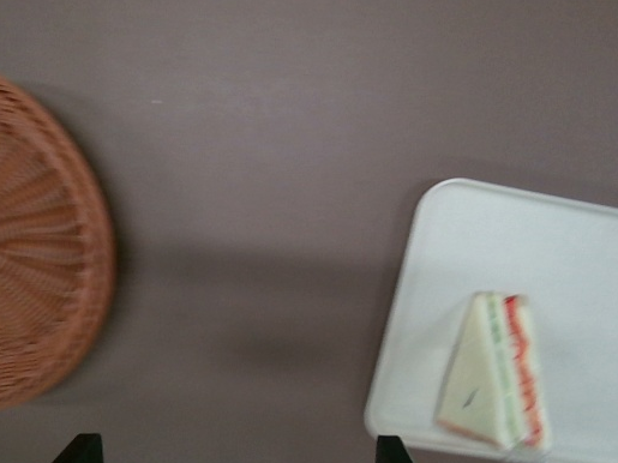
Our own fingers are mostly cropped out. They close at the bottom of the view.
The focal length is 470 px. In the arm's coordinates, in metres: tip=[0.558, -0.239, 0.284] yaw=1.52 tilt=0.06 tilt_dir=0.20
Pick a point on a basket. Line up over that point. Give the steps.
Basket: pixel (4, 253)
Where the gripper would land: (258, 281)
Gap right in the picture ≈ -0.225 m
Gap up in the picture ≈ 0.031 m
Picture right, in the arm's axes = (cos(yaw), sin(yaw)) = (cos(1.52), sin(1.52)) = (0.051, 0.999)
Picture up, in the arm's axes = (-sin(yaw), cos(yaw)) = (-0.999, 0.051)
Move = gap right · picture right + gap up · picture up = -0.225 · (0.051, 0.999) + 0.031 · (-0.999, 0.051) = (-0.042, -0.223) m
New position = tip + move = (0.558, -0.239) + (-0.042, -0.223) = (0.516, -0.462) m
Distance to move = √((-0.042)² + (-0.223)²) = 0.227 m
Lined up to begin with (within 0.02 m)? 0.227 ≥ 0.02, so no
